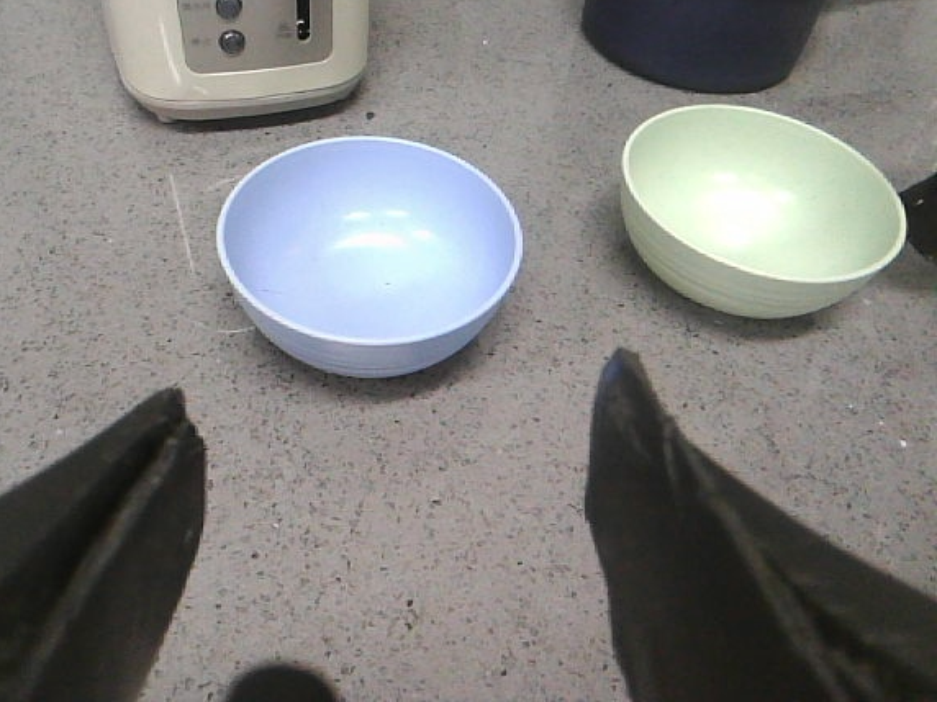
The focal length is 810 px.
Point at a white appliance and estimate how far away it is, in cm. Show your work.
Location: (236, 15)
Edge pixels: (105, 18), (367, 18)
Size in the image = 367 − 105 = 262 px
True size ≈ 14.5 cm
Distance = focal length × true size ÷ size in the image = 810 × 14.5 ÷ 262 = 44.8 cm
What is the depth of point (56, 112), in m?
0.490
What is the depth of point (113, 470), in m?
0.087
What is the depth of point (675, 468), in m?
0.091
